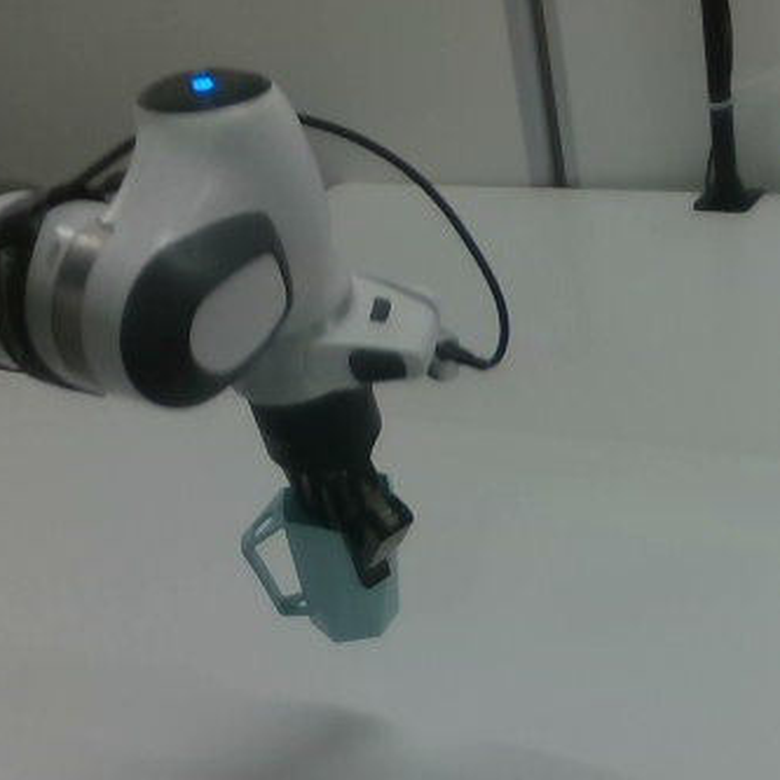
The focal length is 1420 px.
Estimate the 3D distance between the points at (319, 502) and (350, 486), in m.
0.056
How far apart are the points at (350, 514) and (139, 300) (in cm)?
26.9
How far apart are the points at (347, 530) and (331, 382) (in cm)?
13.4
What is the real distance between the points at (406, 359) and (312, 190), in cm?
10.6
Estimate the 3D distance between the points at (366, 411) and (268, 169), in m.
0.176
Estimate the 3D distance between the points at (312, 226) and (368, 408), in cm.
13.3
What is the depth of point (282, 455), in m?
0.859
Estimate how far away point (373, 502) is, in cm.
87.4
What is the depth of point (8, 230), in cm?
72.2
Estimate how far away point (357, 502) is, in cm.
88.5
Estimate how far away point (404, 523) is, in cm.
89.0
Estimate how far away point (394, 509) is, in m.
0.875
